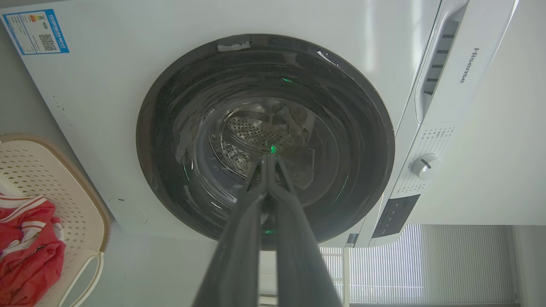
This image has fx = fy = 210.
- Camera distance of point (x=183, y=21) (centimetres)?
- About 31.2 cm.
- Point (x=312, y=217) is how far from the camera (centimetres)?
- It's 49.0 cm away.
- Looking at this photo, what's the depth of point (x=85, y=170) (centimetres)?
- Maybe 51.2 cm.
